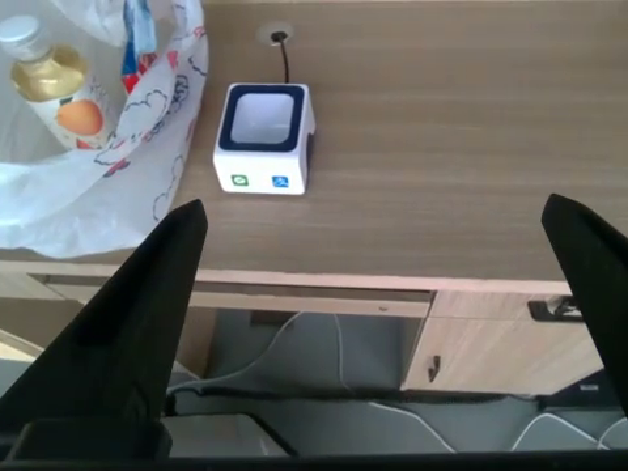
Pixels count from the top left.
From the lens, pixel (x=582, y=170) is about 18 in away.
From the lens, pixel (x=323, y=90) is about 21 in away.
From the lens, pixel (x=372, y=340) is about 41 in away.
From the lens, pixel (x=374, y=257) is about 17 in away.
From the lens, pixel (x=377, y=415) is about 40 in away.
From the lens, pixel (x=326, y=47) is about 23 in away.
